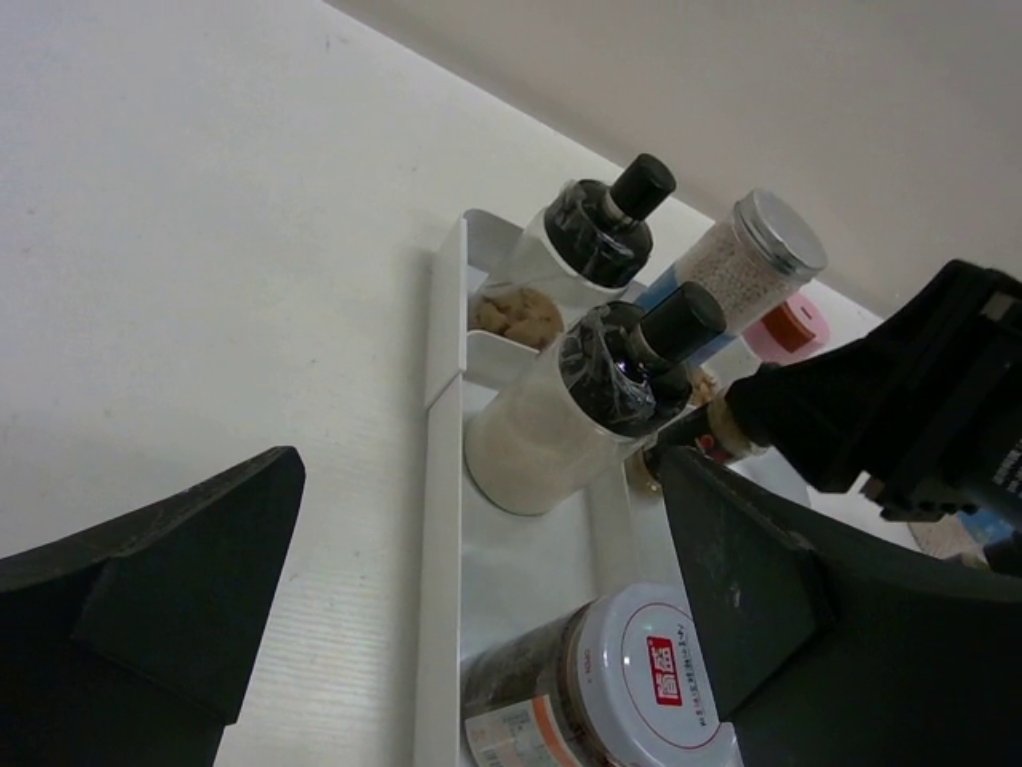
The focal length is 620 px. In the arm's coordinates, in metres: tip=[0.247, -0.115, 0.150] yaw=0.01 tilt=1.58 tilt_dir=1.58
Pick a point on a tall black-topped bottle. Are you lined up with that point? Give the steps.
Tall black-topped bottle: at (577, 256)
Going straight down, the gripper lands at: (300, 633)
Gap right in the picture ≈ 0.076 m
Gap up in the picture ≈ 0.171 m
Picture right, in the arm's axes = (cos(yaw), sin(yaw)) = (cos(0.01), sin(0.01)) = (1.000, 0.010)
Picture up, in the arm's axes = (-sin(yaw), cos(yaw)) = (-0.010, 1.000)
Move = gap right × picture right + gap up × picture up = 0.076 × (1.000, 0.010) + 0.171 × (-0.010, 1.000) = (0.074, 0.172) m
Target = tip + move = (0.247, -0.115) + (0.074, 0.172) = (0.321, 0.057) m
Length of the move = √(0.074² + 0.172²) = 0.187 m
Lined up (within 0.02 m)? 0.187 ≥ 0.02, so no
